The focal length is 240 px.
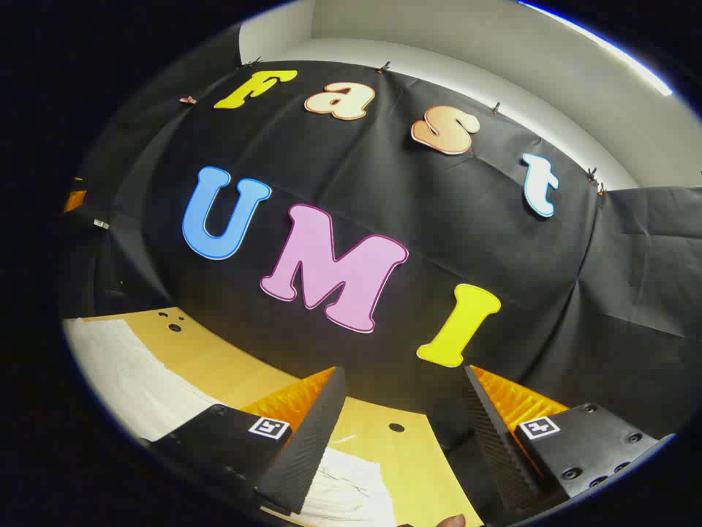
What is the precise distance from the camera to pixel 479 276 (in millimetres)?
624

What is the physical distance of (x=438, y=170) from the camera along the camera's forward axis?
0.615 meters

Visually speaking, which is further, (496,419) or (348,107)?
(348,107)

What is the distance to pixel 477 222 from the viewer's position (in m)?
0.613

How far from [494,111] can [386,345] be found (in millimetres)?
1054

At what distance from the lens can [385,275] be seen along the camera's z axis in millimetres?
646

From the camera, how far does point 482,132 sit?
1.988ft

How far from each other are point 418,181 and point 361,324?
511 millimetres

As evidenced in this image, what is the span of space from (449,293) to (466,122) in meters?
0.678

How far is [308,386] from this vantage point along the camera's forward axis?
0.115 m

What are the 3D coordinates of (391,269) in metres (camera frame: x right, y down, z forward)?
(0.113, 0.020, 0.648)

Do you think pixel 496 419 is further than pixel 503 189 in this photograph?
No

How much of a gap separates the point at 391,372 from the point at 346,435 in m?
0.284

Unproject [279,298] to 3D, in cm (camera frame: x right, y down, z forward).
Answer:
(-22.5, 11.8, 69.9)

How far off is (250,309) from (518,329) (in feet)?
2.976

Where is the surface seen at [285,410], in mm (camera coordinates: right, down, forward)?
(-35, 76, 86)

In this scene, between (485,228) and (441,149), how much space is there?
1.046 ft

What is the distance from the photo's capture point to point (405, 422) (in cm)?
64.1

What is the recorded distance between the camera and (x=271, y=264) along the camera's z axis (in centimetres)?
69.5

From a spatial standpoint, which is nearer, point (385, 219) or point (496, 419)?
point (496, 419)

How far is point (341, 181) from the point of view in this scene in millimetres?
660
